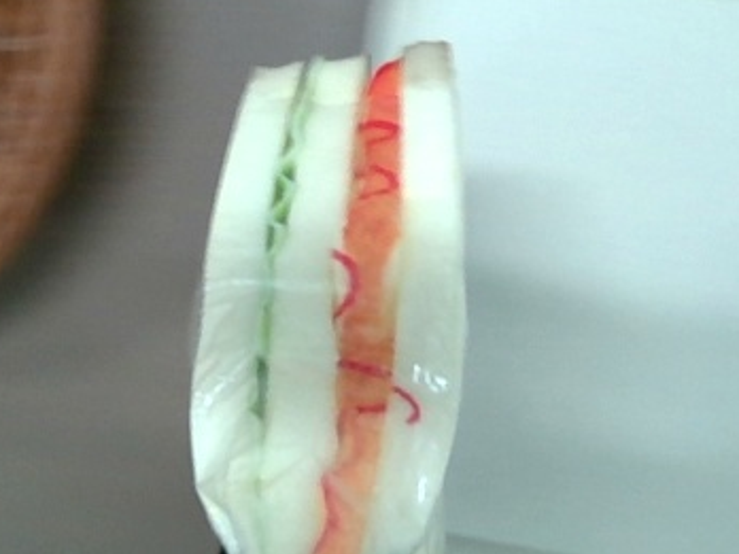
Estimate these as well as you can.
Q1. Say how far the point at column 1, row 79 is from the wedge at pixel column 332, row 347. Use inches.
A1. Roughly 10.0 inches.

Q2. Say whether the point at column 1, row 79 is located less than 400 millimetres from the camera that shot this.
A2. yes

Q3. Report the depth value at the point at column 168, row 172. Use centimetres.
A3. Looks like 34.2 centimetres.

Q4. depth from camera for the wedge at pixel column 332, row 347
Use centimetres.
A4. It's 13.0 centimetres away.

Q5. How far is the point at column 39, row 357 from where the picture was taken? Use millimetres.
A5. I'd estimate 367 millimetres.

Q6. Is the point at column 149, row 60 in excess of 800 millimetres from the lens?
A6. no

